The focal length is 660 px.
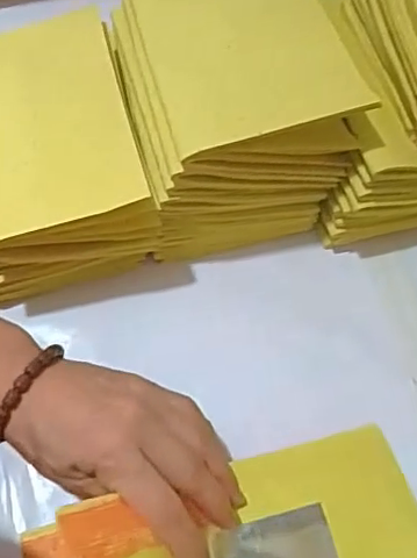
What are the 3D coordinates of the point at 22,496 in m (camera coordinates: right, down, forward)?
(-0.112, 0.130, 0.399)

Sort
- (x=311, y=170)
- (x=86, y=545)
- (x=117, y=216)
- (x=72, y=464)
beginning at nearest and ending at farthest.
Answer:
(x=86, y=545)
(x=72, y=464)
(x=117, y=216)
(x=311, y=170)

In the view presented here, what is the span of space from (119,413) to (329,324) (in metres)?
0.19

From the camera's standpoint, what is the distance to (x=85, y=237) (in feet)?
1.25

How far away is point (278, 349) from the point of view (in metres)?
0.46

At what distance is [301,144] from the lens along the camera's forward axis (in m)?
0.38

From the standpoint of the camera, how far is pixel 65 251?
0.39 m

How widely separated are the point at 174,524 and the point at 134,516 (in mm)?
21

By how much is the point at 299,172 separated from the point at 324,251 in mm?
89

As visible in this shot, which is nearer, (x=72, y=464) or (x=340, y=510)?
(x=72, y=464)

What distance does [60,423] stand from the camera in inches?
12.74

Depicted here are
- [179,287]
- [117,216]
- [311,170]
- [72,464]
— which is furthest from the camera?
[179,287]

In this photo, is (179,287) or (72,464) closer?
(72,464)

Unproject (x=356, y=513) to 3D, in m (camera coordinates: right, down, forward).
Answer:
(0.082, 0.131, 0.402)

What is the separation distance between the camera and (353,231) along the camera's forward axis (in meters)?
0.47

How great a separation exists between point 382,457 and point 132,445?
6.62 inches

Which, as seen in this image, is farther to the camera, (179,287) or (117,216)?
(179,287)

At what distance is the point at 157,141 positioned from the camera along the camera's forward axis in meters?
0.39

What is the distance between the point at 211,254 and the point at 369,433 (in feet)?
0.50

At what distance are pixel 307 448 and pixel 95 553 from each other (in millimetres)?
159

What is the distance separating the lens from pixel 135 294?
17.95 inches

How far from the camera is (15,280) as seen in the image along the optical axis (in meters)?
0.42

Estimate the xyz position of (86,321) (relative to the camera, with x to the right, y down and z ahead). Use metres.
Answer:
(-0.083, 0.029, 0.446)
